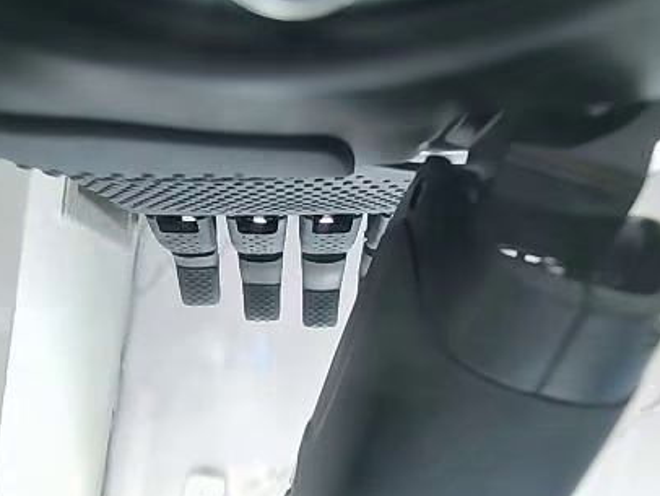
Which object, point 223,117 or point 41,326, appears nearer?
point 223,117

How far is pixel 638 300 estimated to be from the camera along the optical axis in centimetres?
5.0

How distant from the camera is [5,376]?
0.284 meters

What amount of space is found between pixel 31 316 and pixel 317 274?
21.4 cm

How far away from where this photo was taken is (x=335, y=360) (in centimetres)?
6.8

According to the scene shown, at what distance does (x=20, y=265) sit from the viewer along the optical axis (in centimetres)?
29.1

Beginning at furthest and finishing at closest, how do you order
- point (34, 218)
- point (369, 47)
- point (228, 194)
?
1. point (34, 218)
2. point (228, 194)
3. point (369, 47)

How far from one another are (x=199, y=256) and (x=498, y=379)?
0.137 m

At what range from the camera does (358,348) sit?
0.063 m

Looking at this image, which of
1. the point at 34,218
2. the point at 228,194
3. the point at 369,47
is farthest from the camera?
the point at 34,218

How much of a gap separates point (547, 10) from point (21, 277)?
323 millimetres

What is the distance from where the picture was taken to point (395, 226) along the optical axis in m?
0.063

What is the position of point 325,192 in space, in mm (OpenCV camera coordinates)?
(-1, -12, 109)

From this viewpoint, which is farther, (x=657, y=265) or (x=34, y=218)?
(x=34, y=218)

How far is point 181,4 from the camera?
0.047m

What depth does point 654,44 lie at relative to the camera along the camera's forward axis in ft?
0.161

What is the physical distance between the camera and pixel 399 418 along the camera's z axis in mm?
59

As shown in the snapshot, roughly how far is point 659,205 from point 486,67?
0.955 meters

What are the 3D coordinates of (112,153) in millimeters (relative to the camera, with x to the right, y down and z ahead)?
(-27, -12, 61)

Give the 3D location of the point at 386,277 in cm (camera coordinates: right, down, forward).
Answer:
(0.7, 0.4, 6.1)

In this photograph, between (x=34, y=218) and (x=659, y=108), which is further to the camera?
(x=34, y=218)

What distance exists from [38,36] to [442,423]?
59mm
